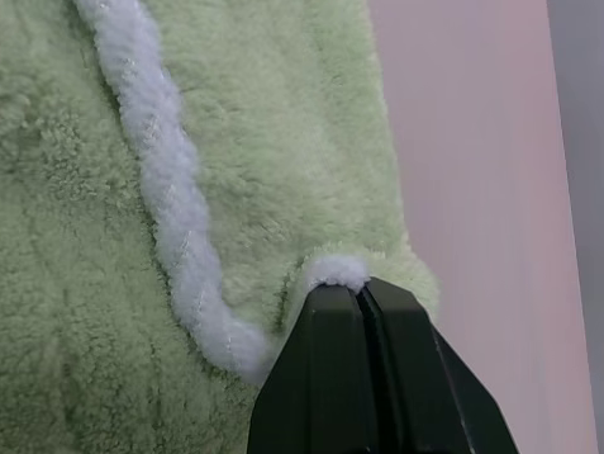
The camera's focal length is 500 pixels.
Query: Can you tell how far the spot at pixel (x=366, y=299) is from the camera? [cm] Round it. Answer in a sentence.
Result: The spot at pixel (x=366, y=299) sits 8 cm from the camera.
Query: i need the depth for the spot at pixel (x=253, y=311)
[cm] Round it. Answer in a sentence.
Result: The spot at pixel (x=253, y=311) appears at a camera distance of 8 cm.
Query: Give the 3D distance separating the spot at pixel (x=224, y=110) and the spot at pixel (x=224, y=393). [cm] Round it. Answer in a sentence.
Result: The spot at pixel (x=224, y=393) lies at a distance from the spot at pixel (x=224, y=110) of about 5 cm.
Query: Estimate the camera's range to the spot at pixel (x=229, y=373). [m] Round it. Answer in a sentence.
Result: The spot at pixel (x=229, y=373) is at a depth of 0.08 m.
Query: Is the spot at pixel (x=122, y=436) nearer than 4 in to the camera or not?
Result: yes
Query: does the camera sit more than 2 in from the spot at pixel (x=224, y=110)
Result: yes
